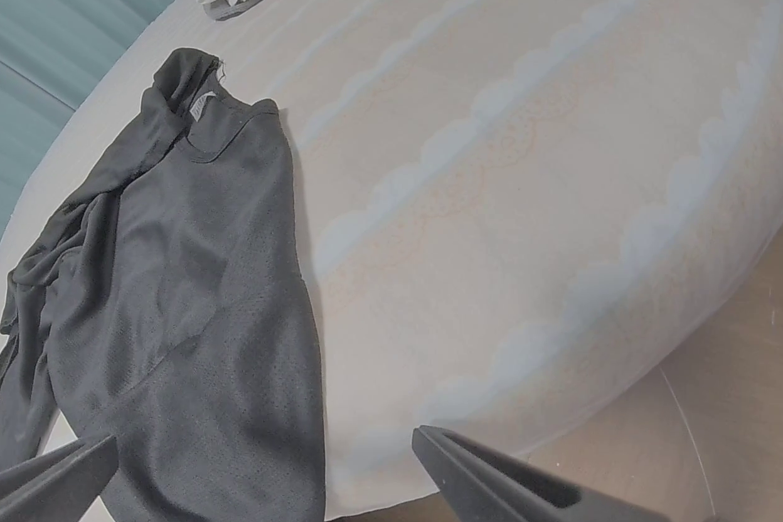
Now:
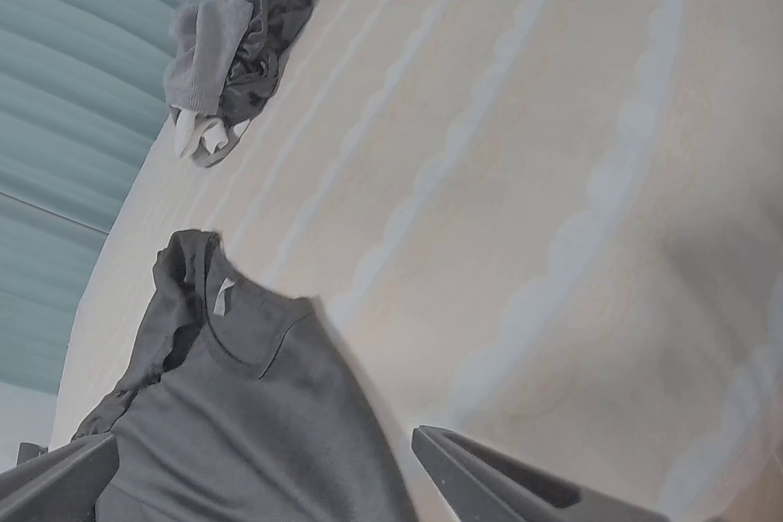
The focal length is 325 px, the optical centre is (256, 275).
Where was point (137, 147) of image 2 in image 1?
[133, 30]
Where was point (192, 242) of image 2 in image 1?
[193, 60]
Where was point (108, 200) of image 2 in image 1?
[89, 78]
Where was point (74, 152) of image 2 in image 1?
[68, 20]
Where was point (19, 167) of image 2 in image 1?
[6, 24]
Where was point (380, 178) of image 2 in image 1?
[409, 3]
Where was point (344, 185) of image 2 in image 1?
[373, 9]
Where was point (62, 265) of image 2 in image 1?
[25, 138]
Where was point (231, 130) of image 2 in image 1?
out of view
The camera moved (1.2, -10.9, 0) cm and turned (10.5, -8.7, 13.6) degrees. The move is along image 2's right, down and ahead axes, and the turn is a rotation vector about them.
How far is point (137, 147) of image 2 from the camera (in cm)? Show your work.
In image 1: (133, 30)
Lens distortion: too large to triangulate
Depth ≈ 153.4 cm
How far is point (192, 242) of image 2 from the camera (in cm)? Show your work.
In image 1: (193, 60)
Lens distortion: too large to triangulate
Depth ≈ 32.6 cm
